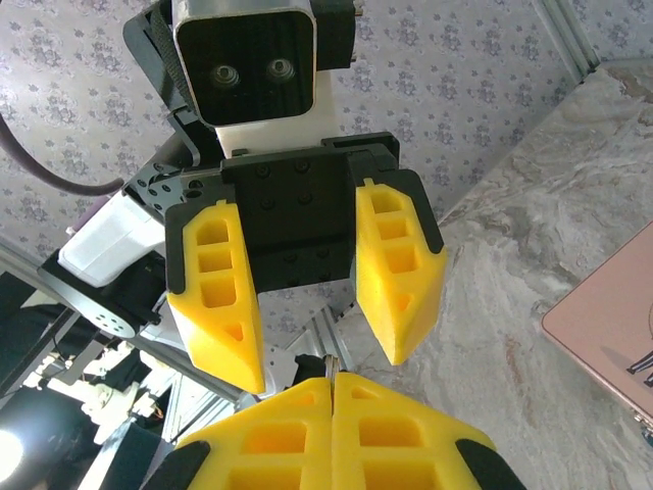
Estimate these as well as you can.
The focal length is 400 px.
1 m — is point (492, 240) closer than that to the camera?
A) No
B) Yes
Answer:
B
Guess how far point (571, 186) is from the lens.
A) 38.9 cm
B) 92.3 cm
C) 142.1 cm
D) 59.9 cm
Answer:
D
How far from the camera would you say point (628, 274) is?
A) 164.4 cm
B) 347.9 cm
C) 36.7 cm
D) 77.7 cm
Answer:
C
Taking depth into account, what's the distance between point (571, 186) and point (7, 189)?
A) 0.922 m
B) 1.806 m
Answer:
A
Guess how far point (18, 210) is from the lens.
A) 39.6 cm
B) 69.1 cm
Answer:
B
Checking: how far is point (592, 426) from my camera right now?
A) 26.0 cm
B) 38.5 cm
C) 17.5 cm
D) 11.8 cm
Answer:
B
